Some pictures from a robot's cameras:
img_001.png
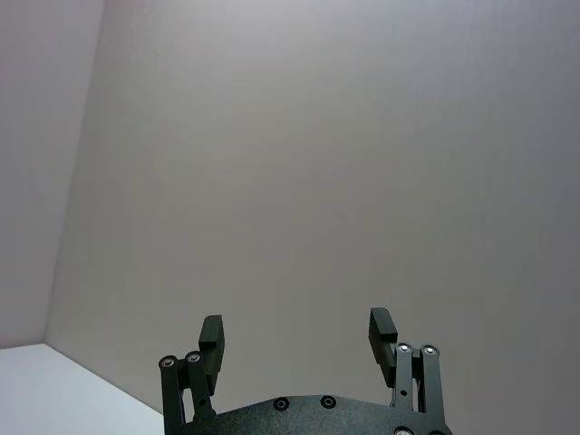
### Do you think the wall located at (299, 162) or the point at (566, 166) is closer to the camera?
The point at (566, 166)

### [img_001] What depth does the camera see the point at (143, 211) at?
About 579 millimetres

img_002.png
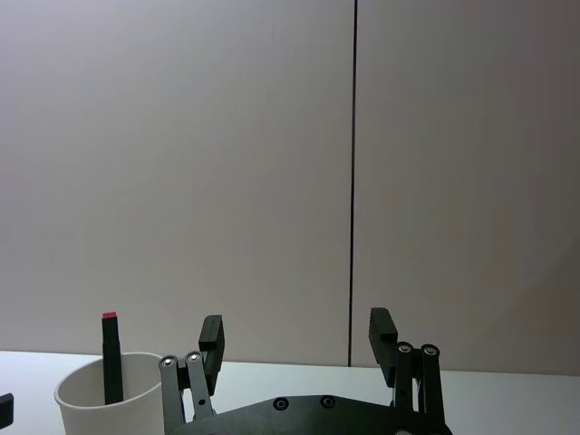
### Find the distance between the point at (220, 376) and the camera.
About 514 millimetres

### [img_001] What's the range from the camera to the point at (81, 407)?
About 490 millimetres

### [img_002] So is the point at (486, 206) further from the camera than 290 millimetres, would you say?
Yes

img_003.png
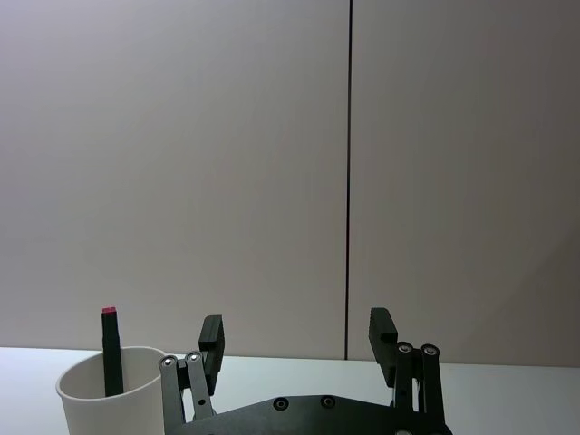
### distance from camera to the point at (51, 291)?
About 579 millimetres

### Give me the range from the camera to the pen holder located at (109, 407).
About 266 millimetres

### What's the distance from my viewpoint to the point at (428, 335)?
About 520 millimetres

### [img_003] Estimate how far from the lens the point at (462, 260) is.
About 497 millimetres

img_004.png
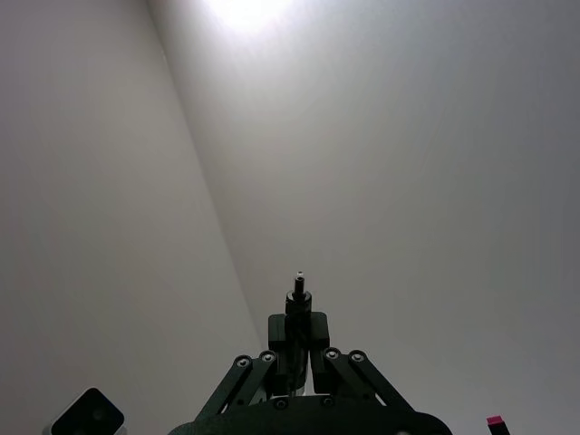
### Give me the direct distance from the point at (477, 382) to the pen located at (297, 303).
About 498 millimetres

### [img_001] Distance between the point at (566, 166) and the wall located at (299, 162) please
About 263 millimetres

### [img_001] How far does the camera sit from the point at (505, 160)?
About 315 millimetres

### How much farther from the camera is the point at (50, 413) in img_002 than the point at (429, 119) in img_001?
82 millimetres

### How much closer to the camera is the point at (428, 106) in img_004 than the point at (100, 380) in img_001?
78 millimetres

